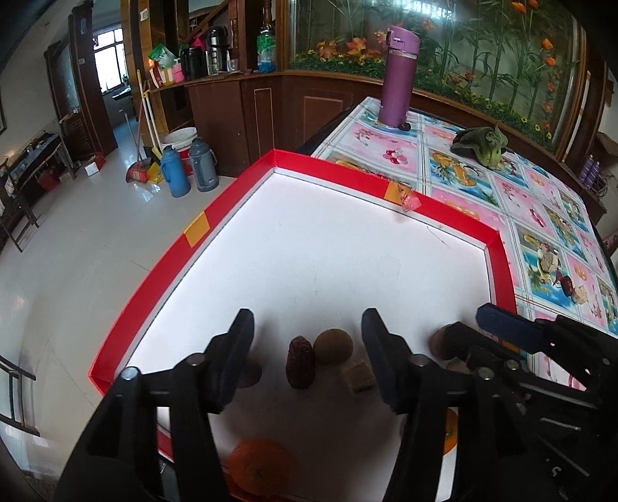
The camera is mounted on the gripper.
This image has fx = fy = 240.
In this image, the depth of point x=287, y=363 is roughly 11.9 cm.
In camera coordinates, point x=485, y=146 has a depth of 31.7 cm.
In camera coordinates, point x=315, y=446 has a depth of 9.9 cm.
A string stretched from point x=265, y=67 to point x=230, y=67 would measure 29.9 cm.
